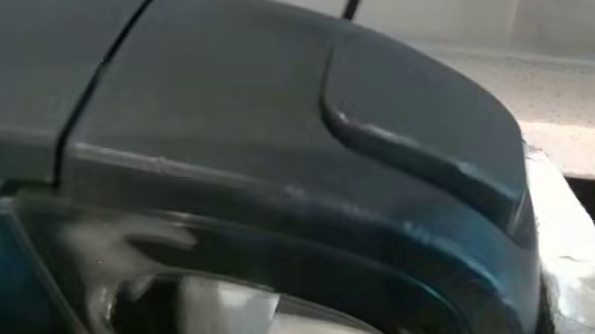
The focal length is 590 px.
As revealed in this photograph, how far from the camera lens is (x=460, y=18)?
0.36 meters

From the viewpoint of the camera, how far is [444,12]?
1.189ft

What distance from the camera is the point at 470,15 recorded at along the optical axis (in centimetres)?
36.0

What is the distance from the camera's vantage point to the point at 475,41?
1.225 feet

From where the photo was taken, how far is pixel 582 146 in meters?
0.37

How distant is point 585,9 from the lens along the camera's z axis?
0.34 metres

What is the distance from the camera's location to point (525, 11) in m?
0.35

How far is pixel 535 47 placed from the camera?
36.8 centimetres

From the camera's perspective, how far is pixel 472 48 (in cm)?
37.7
